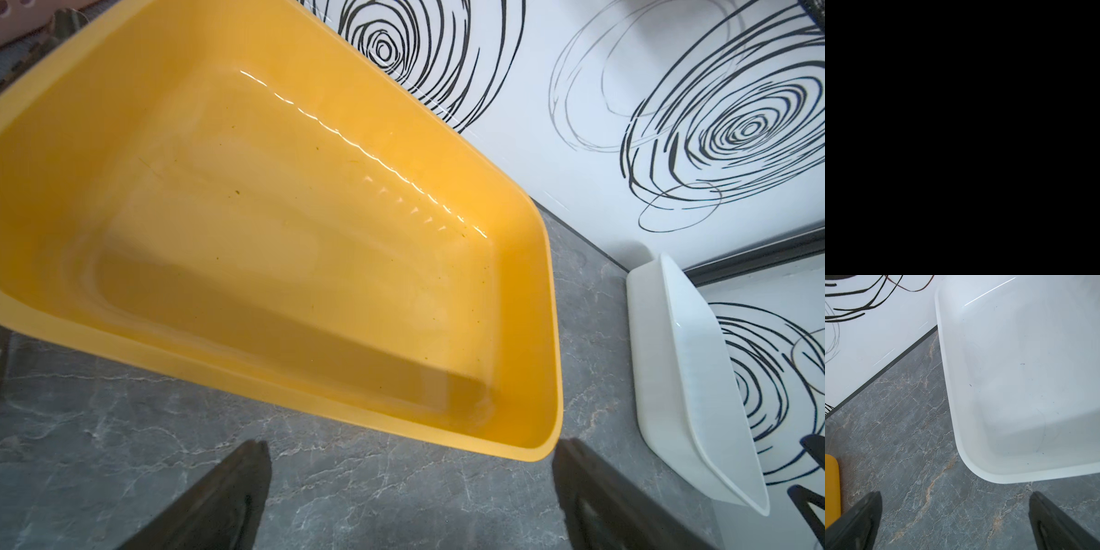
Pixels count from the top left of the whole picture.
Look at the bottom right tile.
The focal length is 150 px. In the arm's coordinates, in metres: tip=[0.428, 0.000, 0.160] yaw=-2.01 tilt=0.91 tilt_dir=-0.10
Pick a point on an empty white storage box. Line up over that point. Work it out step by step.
Empty white storage box: pixel (1049, 370)
Where the gripper would land: (995, 487)
Gap right in the image ≈ 0.096 m
Gap up in the image ≈ 0.157 m
Image right, in the arm's axes = (cos(yaw), sin(yaw)) = (cos(-2.01), sin(-2.01)) = (-0.425, -0.905)
Image up, in the arm's axes = (-sin(yaw), cos(yaw)) = (0.905, -0.425)
Move = gap right × image right + gap up × image up = 0.096 × (-0.425, -0.905) + 0.157 × (0.905, -0.425) = (0.101, -0.154) m
Goal = tip + move = (0.428, 0.000) + (0.101, -0.154) = (0.529, -0.154) m
Distance to move = √(0.101² + (-0.154)²) = 0.184 m
Already lined up (within 0.02 m)? 0.184 ≥ 0.02, so no
